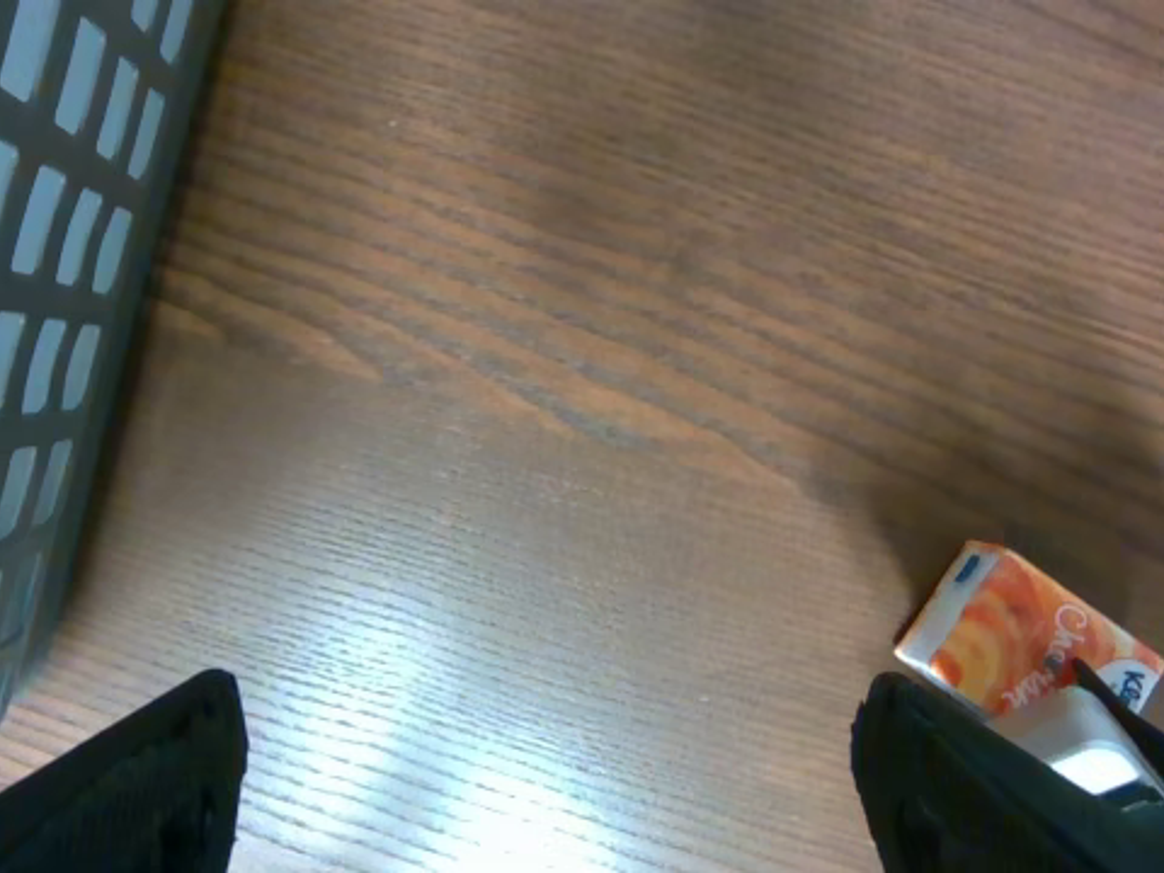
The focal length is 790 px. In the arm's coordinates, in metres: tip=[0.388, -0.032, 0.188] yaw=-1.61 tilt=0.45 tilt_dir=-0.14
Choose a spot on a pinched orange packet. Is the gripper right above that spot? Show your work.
Pinched orange packet: pixel (1000, 634)
Going straight down, the gripper lands at: (515, 524)
Error right in the image ≈ 0.166 m
Error up in the image ≈ -0.035 m
Image right, in the arm's axes = (cos(yaw), sin(yaw)) = (cos(-1.61), sin(-1.61)) = (-0.039, -0.999)
Image up, in the arm's axes = (-sin(yaw), cos(yaw)) = (0.999, -0.039)
Move = error right × image right + error up × image up = 0.166 × (-0.039, -0.999) + (-0.035) × (0.999, -0.039) = (-0.041, -0.164) m
Goal = tip + move = (0.388, -0.032) + (-0.041, -0.164) = (0.347, -0.196) m
Distance to move = √((-0.041)² + (-0.164)²) = 0.169 m
Lined up (within 0.02 m)? 0.169 ≥ 0.02, so no
